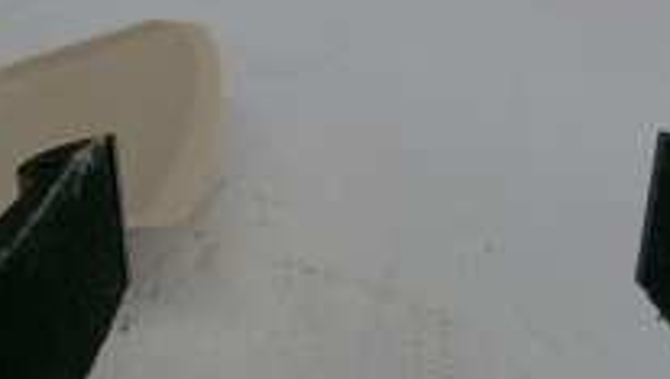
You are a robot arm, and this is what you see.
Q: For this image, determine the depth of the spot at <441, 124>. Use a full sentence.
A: Looking through the camera, the spot at <441, 124> is about 23.7 centimeters away.
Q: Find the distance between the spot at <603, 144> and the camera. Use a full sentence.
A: The camera sees the spot at <603, 144> at a depth of 23.6 centimeters.
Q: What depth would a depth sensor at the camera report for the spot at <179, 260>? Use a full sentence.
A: The distance between the camera and the spot at <179, 260> comes out to 17.6 centimeters.
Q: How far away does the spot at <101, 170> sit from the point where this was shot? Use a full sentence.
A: The distance between the camera and the spot at <101, 170> comes out to 9.3 centimeters.
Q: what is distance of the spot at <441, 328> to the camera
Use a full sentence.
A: The spot at <441, 328> has a depth from the camera of 16.7 centimeters.
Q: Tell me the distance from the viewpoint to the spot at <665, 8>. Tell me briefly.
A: The spot at <665, 8> is at a depth of 33.5 centimeters.
